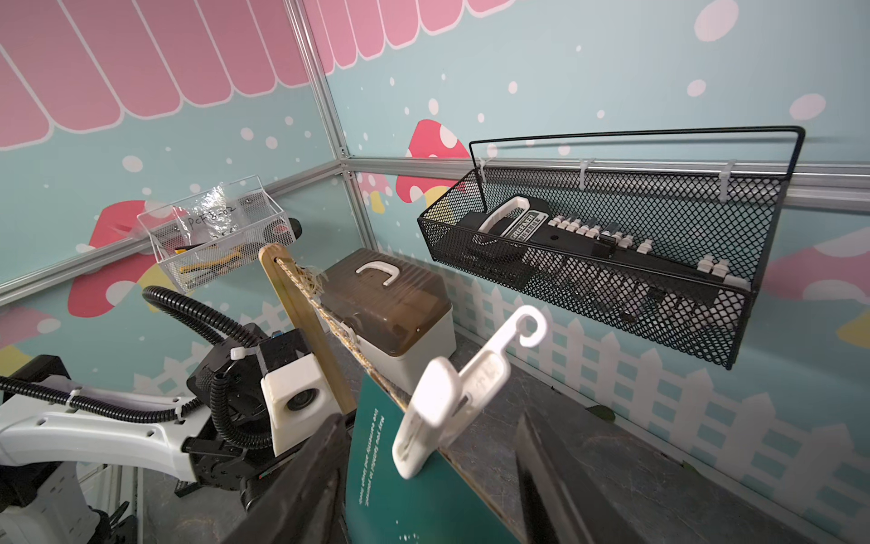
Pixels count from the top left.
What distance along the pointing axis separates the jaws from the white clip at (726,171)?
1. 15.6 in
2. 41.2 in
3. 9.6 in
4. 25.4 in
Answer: 3
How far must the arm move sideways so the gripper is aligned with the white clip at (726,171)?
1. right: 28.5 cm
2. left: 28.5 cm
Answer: 1
